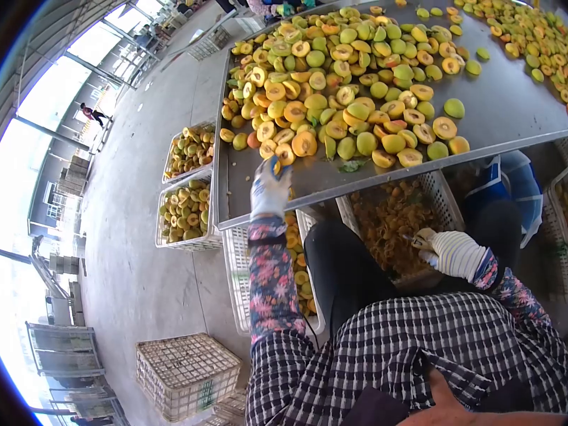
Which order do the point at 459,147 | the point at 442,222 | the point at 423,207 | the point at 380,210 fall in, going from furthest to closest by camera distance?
the point at 380,210, the point at 423,207, the point at 442,222, the point at 459,147

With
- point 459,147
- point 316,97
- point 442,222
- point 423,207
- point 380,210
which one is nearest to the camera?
point 459,147

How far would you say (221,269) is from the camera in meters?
1.236

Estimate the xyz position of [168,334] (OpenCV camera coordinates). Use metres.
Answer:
(-0.956, 0.963, 1.390)

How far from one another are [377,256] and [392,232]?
0.109 metres

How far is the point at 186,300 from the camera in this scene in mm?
1358

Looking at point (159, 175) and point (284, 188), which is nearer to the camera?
point (284, 188)

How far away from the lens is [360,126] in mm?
518

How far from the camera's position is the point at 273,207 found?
43.4 centimetres

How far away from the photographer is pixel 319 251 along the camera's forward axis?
50.0 cm

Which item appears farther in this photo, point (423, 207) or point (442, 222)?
point (423, 207)

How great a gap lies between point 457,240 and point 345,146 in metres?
0.357

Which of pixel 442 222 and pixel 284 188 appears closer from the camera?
pixel 284 188

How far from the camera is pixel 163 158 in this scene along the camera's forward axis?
2161 mm

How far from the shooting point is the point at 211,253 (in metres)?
1.330

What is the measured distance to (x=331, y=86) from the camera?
2.020 ft

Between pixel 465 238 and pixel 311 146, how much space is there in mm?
463

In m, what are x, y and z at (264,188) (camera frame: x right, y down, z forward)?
(-0.040, -0.049, 0.439)

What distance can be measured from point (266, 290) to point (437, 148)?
1.685 feet

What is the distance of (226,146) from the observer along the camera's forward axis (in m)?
0.810

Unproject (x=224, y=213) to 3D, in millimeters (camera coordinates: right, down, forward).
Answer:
(-196, 3, 700)

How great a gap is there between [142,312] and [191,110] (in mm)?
2153

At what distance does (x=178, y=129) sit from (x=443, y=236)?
2525mm
